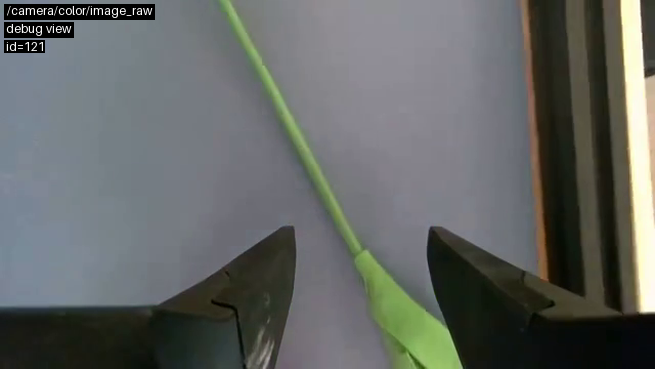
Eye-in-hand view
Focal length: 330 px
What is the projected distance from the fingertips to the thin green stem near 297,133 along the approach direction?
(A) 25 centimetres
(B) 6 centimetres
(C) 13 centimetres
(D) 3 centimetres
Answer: (D)
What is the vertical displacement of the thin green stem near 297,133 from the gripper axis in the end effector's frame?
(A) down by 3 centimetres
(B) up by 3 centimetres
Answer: (B)
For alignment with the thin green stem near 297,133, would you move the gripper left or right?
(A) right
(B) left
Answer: (B)
